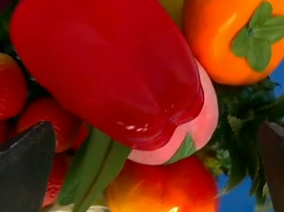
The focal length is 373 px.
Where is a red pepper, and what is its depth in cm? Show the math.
Location: (106, 54)
Opposite edges: (58, 100), (164, 11)
Apparent span = √((164 - 58)² + (100 - 11)²) = 138 px
Real span ≈ 6.7 cm
Distance = focal length × real span / apparent span = 373 × 6.7 / 138 = 18.1 cm
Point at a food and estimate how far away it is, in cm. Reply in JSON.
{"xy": [238, 26], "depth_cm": 22.8}
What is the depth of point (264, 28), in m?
0.244
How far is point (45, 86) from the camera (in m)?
0.182
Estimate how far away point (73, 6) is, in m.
0.171
